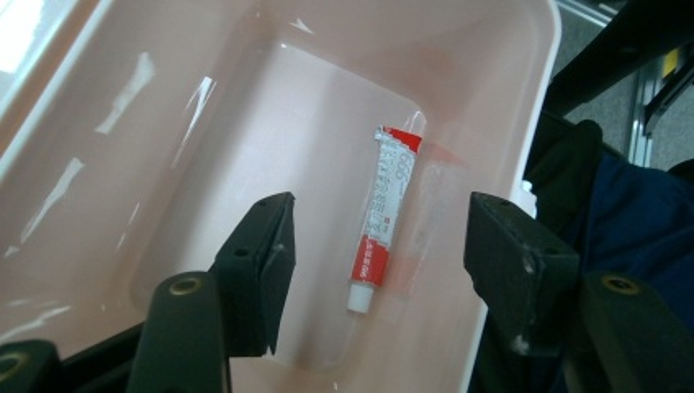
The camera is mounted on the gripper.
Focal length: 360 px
Quick one: depth of the small red-and-white tube at x=385, y=216? No need to be exact.
248 mm

Out of the point at x=580, y=144 and the point at x=465, y=28, which is closer in?
the point at x=465, y=28

how far away is the pink box at x=491, y=99 from the camera in this shot
No need to be exact.
180 mm

